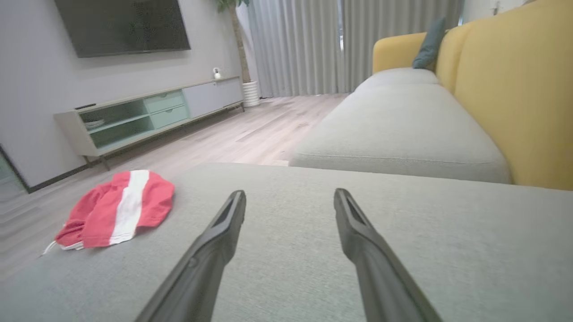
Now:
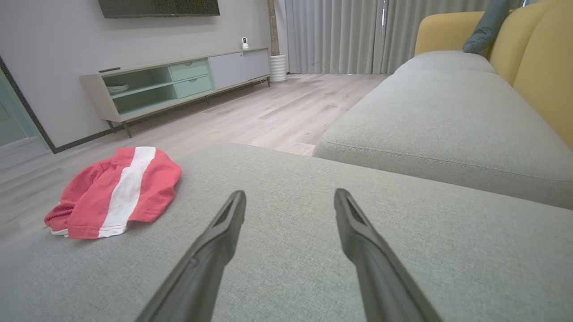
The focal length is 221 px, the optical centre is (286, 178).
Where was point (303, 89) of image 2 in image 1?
[276, 111]
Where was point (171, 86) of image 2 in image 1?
[147, 118]
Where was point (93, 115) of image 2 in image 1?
[69, 152]
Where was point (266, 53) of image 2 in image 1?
[238, 81]
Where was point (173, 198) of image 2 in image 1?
[172, 208]
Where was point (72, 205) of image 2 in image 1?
[82, 222]
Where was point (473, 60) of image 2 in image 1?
[421, 75]
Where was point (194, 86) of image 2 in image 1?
[170, 116]
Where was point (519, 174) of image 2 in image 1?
[449, 162]
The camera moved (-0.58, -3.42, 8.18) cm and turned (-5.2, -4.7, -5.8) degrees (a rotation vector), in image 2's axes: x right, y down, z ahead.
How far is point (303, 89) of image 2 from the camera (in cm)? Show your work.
Match in image 1: (276, 111)
Lens distortion: small
Corrected for the turn = (276, 111) rotated by (5.2, 4.7, 5.8) degrees = (302, 89)
Parallax in x = 302 − 303 = -1 px, too small to triangulate
Estimated depth ≈ 280.2 cm
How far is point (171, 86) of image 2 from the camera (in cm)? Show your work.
Match in image 1: (147, 118)
Lens distortion: small
Corrected for the turn = (147, 118) rotated by (5.2, 4.7, 5.8) degrees = (175, 86)
Parallax in x = 175 − 171 = 4 px, too small to triangulate
Estimated depth ≈ 205.3 cm
